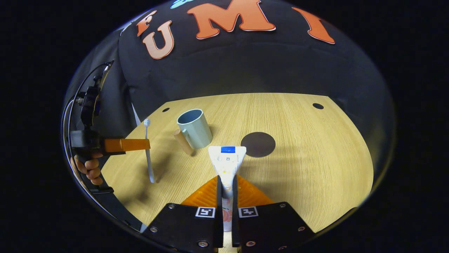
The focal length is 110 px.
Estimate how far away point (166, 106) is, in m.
0.721
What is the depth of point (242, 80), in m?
0.537
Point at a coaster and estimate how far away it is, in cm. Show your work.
Location: (257, 144)
Edges: (240, 144), (275, 144)
Apparent span = 275 - 240 = 35 px
Real span ≈ 9.6 cm
Distance from the camera = focal length × real span / apparent span = 110 × 9.6 / 35 = 30.2 cm
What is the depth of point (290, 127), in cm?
31.9
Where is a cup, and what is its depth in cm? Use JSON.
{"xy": [195, 127], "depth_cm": 28.2}
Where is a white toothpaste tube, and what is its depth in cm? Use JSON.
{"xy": [227, 159], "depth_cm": 14.2}
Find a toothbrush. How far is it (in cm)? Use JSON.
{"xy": [150, 169], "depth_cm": 23.8}
